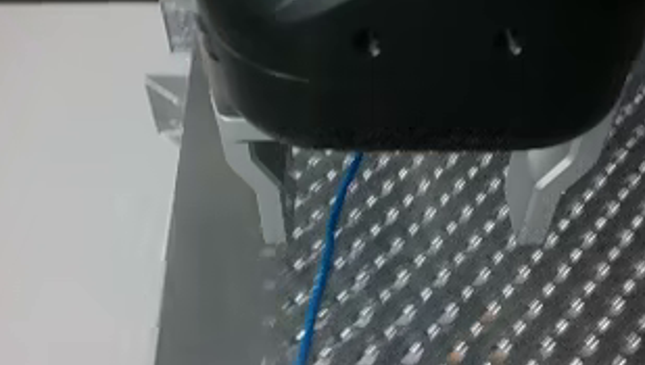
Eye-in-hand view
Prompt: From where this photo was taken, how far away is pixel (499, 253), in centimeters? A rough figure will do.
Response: 32cm or so.

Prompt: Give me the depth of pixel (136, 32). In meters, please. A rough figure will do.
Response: Roughly 0.46m from the viewpoint.

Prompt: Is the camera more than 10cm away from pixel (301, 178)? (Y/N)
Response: Y

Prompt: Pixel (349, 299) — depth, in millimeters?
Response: Its depth is about 298mm.

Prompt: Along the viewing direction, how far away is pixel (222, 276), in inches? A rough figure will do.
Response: 12in or so.

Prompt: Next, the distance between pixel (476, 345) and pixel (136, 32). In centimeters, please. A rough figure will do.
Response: My estimate is 33cm.

